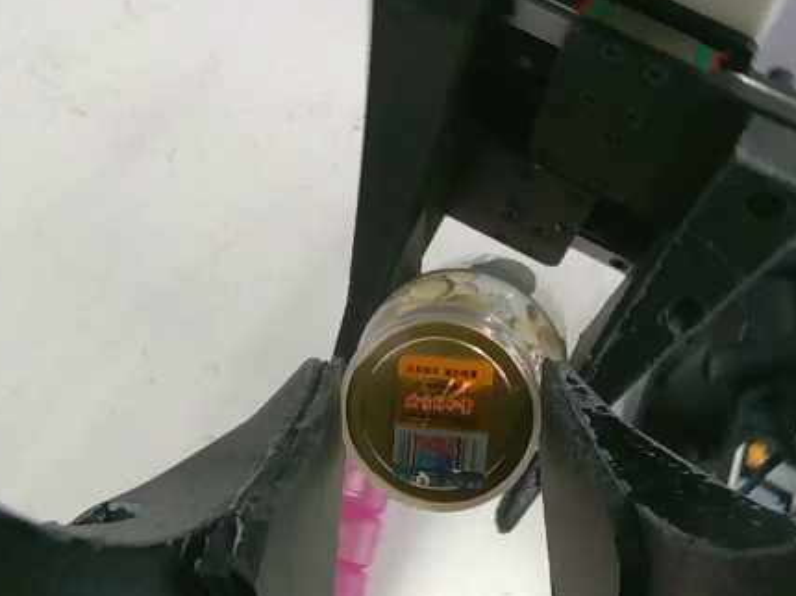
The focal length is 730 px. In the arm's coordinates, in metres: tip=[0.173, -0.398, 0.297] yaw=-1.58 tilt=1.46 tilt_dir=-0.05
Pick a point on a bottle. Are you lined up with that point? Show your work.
Bottle: pixel (443, 372)
Going straight down, the gripper lands at: (447, 376)
Error right in the picture ≈ -0.003 m
Error up in the picture ≈ -0.004 m
Picture right, in the arm's axes = (cos(yaw), sin(yaw)) = (cos(-1.58), sin(-1.58)) = (-0.009, -1.000)
Picture up, in the arm's axes = (-sin(yaw), cos(yaw)) = (1.000, -0.009)
Move = error right · picture right + error up · picture up = -0.003 · (-0.009, -1.000) + (-0.004) · (1.000, -0.009) = (-0.004, 0.003) m
Target = tip + move = (0.173, -0.398) + (-0.004, 0.003) = (0.169, -0.395) m
Distance to move = √((-0.004)² + 0.003²) = 0.005 m
Lined up (within 0.02 m)? 0.005 < 0.02, so yes
